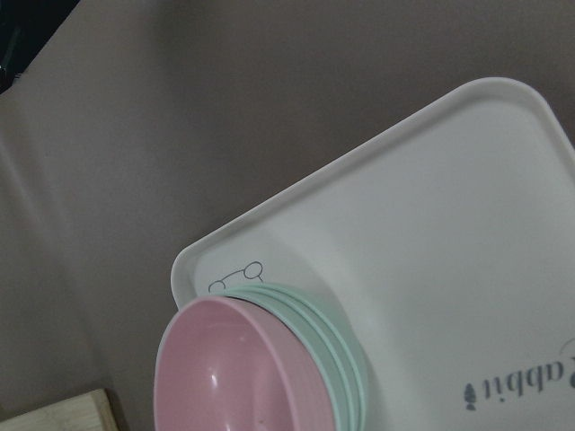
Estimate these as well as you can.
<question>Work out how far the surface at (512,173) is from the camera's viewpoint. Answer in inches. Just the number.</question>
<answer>9.6</answer>
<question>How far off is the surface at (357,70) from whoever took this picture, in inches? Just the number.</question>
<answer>11.3</answer>
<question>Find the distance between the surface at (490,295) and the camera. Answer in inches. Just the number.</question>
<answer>10.0</answer>
